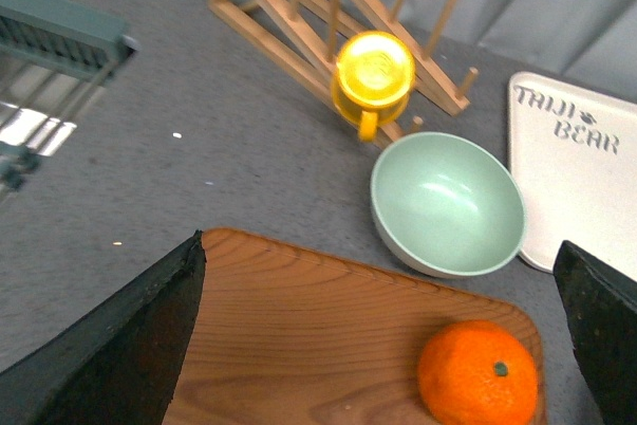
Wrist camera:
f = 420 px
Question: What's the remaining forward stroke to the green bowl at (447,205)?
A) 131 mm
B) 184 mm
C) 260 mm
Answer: C)

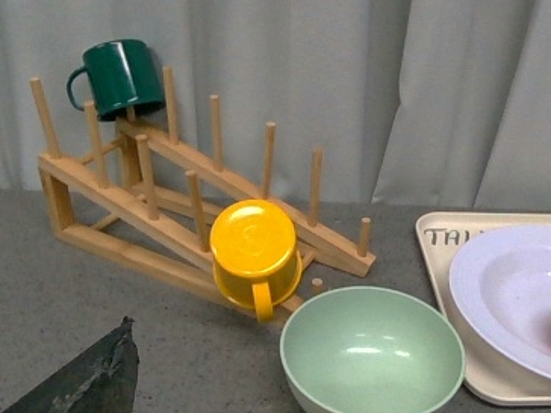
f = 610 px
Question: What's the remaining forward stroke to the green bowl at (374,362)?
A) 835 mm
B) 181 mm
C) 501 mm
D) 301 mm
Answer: D)

